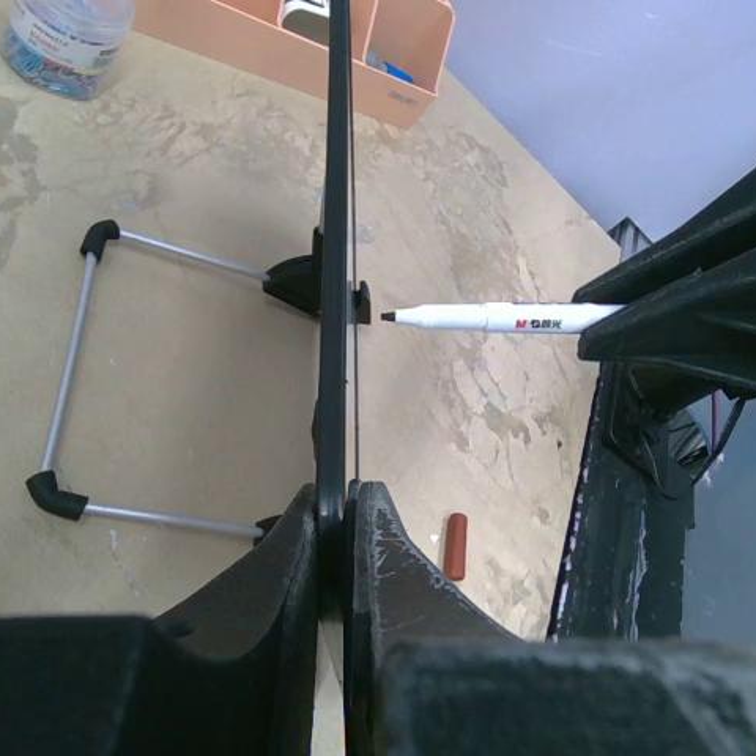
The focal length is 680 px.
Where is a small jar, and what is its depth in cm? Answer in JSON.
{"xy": [66, 32], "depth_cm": 35.7}
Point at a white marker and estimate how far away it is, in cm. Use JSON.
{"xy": [498, 315], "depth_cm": 21.5}
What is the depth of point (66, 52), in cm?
36.4
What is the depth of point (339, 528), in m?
0.118
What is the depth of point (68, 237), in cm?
34.6
